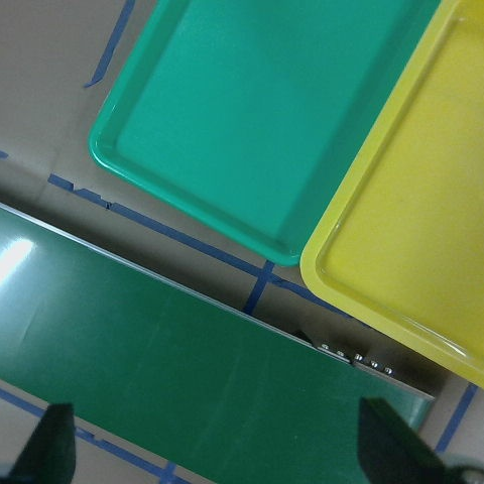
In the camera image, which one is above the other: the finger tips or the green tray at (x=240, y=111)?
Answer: The green tray at (x=240, y=111) appears above the finger tips in the camera image.
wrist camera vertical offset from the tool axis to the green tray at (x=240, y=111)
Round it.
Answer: 15 centimetres up.
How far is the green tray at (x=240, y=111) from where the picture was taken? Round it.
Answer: 48 centimetres.
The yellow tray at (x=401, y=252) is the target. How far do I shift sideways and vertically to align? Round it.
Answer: 21 centimetres right / 1 centimetre up.
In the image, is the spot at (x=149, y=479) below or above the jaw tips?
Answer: The spot at (x=149, y=479) appears below the jaw tips in the image.
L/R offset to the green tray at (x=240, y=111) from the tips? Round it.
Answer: 5 centimetres right.
